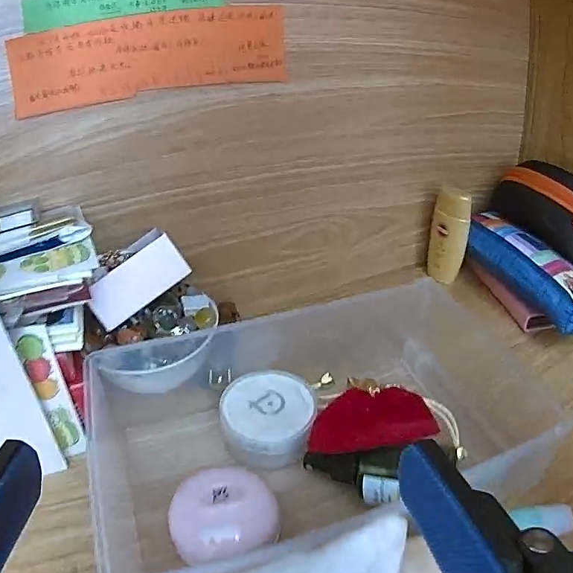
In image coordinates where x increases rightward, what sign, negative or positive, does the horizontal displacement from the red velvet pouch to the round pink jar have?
negative
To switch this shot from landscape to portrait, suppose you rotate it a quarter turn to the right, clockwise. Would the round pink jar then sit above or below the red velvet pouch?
above
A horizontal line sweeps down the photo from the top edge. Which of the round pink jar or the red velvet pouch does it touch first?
the red velvet pouch
